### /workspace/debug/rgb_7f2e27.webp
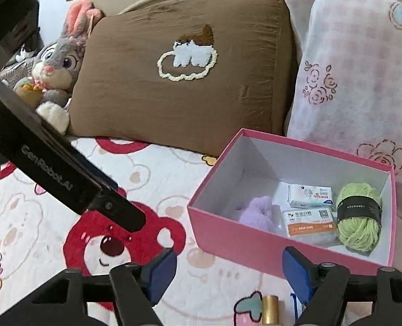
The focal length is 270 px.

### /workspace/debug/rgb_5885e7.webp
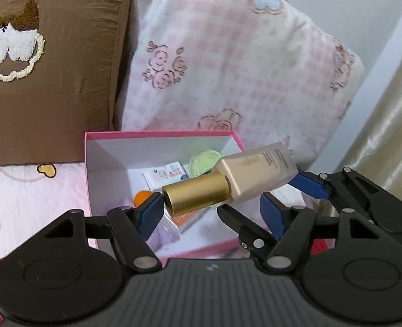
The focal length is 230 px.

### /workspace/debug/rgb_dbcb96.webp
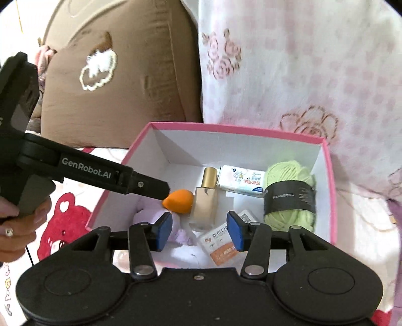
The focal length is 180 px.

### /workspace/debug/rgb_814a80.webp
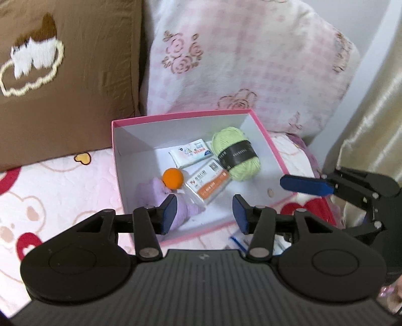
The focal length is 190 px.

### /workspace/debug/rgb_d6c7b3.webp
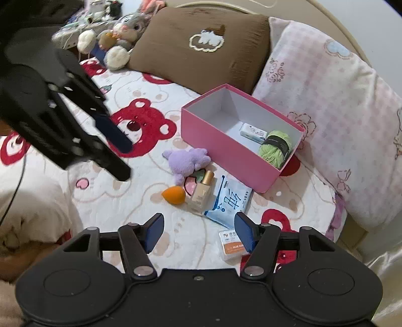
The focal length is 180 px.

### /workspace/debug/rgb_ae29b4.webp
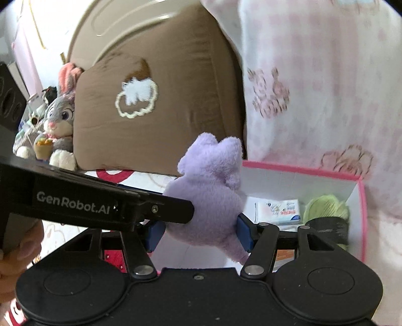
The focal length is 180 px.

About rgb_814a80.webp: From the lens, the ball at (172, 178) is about 33.7 centimetres away.
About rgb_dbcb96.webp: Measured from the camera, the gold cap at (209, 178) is 31.5 centimetres away.
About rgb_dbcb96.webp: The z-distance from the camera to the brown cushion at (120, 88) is 30.9 centimetres.
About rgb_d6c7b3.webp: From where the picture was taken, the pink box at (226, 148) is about 43.0 centimetres away.
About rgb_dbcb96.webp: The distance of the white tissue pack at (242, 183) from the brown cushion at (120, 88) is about 28.5 centimetres.
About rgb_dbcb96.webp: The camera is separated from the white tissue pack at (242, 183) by 30.2 centimetres.
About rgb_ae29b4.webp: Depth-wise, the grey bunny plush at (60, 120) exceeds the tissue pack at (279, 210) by 26.9 centimetres.
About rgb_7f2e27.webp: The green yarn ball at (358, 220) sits 35.6 centimetres from the camera.
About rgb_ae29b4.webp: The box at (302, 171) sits 25.7 centimetres from the camera.
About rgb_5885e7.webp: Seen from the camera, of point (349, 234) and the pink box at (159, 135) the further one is the pink box at (159, 135).
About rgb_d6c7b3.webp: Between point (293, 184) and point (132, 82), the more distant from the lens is point (132, 82).
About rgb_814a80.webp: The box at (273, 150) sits 35.4 centimetres from the camera.
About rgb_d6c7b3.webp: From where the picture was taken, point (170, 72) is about 67.3 centimetres away.
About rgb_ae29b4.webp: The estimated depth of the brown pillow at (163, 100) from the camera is 32.2 centimetres.
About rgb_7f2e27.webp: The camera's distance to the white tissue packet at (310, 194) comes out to 46.4 centimetres.
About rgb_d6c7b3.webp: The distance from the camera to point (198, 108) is 50.9 centimetres.
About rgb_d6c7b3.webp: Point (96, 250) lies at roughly 6.3 centimetres from the camera.
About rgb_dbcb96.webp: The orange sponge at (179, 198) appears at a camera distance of 29.1 centimetres.
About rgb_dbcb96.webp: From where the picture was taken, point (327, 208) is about 17.8 centimetres away.
